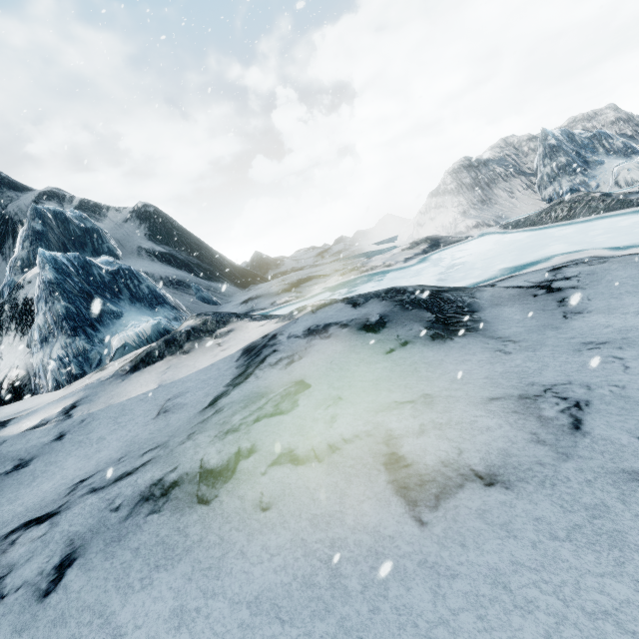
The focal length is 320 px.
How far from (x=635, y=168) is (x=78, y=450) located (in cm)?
2740

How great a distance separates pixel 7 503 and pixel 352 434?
510 centimetres

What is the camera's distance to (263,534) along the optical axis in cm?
259

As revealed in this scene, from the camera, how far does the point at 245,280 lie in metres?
30.8

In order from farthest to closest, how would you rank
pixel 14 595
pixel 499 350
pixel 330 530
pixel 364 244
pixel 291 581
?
pixel 364 244, pixel 499 350, pixel 14 595, pixel 330 530, pixel 291 581

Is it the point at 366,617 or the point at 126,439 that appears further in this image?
the point at 126,439

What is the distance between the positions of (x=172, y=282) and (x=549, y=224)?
22.1 metres

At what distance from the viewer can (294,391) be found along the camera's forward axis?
4.51 m

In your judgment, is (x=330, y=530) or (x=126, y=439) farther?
(x=126, y=439)

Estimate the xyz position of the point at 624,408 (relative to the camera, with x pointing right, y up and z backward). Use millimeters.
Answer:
(2465, -722, -2582)

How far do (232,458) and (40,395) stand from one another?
12425 mm

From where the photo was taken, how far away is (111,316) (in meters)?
14.8

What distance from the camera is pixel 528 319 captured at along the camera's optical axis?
205 inches

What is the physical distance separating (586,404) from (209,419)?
4.35 meters

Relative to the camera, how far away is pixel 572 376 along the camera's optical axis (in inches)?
125

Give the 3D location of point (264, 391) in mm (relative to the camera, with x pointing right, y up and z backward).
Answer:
(-830, -1084, -4785)

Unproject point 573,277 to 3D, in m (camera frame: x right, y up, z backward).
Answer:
(4.73, 0.79, -5.95)

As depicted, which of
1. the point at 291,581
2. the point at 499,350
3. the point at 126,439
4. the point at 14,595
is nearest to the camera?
the point at 291,581

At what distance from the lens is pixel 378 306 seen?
6684mm

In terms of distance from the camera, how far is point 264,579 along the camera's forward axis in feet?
7.37

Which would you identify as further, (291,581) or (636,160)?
(636,160)

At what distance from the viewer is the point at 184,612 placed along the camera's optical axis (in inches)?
86.5

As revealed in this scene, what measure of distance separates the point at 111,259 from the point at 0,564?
1894 centimetres
